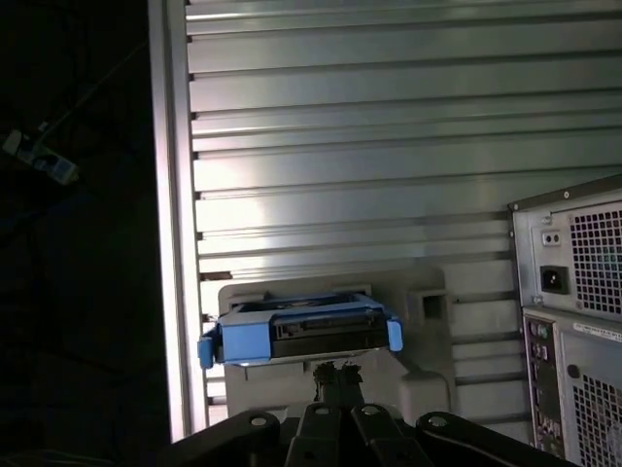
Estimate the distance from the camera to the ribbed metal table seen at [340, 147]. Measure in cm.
38.2 centimeters
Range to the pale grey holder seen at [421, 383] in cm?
22.9 centimeters
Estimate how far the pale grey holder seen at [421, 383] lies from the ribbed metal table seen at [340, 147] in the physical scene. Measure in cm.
23.7 centimeters
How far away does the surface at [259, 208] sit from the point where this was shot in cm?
37.8 centimeters
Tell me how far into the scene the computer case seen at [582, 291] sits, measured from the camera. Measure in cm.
30.4 centimeters
